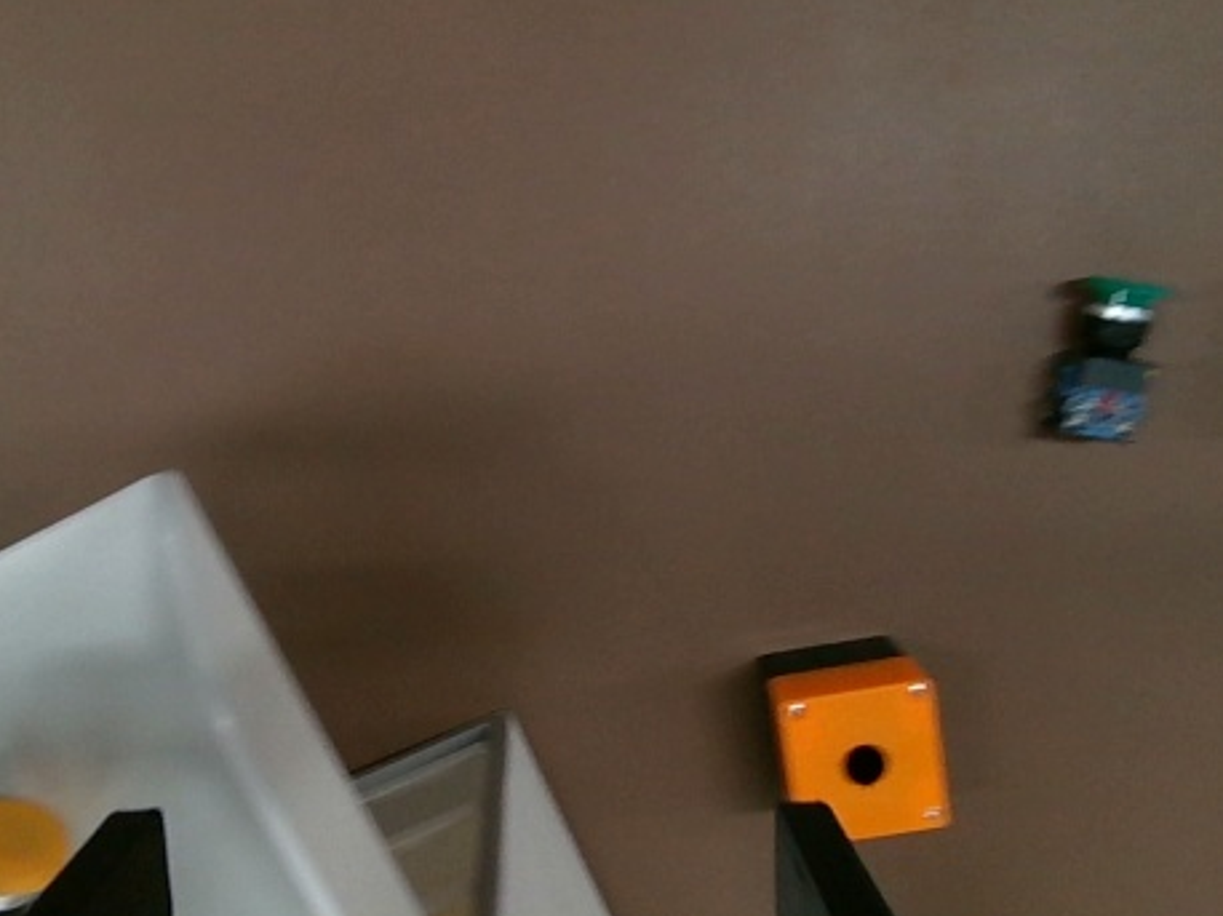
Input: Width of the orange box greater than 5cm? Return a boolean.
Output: True
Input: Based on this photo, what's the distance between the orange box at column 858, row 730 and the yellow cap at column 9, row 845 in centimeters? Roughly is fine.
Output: 36
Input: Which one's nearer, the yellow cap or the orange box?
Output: yellow cap
